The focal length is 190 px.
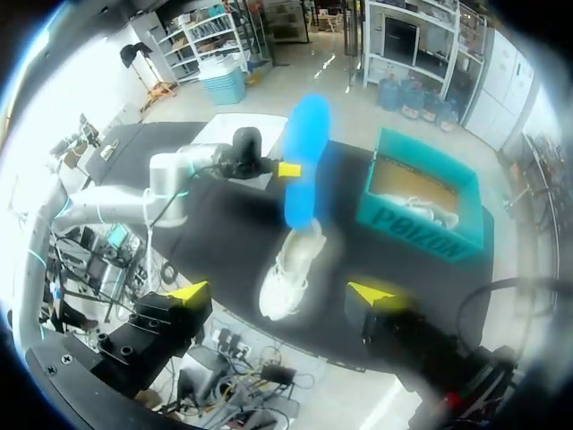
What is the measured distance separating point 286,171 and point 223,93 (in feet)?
8.626

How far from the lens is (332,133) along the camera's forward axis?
1.789 meters

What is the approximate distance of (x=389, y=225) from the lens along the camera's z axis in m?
0.461

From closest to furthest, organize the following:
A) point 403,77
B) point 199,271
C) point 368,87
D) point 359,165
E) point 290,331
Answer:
point 290,331
point 199,271
point 359,165
point 403,77
point 368,87

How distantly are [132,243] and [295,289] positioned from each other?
74.87 inches

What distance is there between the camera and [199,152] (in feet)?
1.360

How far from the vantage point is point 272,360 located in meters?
0.912

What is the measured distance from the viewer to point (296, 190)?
1.155ft

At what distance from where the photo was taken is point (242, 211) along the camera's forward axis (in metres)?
0.626

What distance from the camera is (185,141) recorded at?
2.903 ft

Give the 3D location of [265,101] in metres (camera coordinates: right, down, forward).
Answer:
(-0.209, -1.582, 2.244)

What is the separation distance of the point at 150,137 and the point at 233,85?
1617 millimetres

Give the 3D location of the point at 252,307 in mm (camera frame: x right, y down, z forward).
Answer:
(-79, 257, 491)

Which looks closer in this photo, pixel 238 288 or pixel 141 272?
pixel 238 288

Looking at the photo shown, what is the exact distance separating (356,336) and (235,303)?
1.180 ft

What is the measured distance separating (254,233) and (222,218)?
135mm

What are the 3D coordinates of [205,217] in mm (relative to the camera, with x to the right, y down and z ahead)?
(-271, 0, 646)

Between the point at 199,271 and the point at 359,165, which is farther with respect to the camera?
the point at 359,165

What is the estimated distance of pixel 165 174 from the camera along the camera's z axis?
0.347 metres

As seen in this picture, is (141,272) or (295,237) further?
(141,272)

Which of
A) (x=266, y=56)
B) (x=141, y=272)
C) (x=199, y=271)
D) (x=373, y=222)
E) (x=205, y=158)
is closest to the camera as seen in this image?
(x=205, y=158)

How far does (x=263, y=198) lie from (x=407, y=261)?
50.7 cm

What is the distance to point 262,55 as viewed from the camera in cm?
255.5
